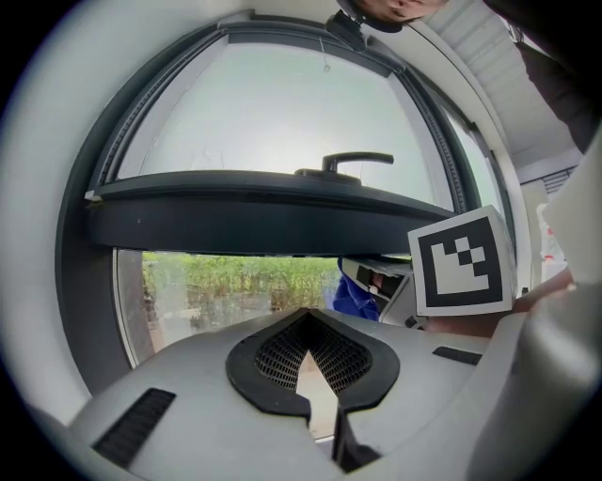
**How far off is the spot at pixel (296, 191) from whoever took this picture?**
approximately 6.7 in

**What's the depth of the spot at pixel (317, 251) in this frame?**
approximately 7.1 in

**Say the depth of the spot at pixel (378, 278).**
approximately 5.7 in

**is the spot at pixel (278, 117) further away than 4.5 in from cam
Return a boolean.**
true

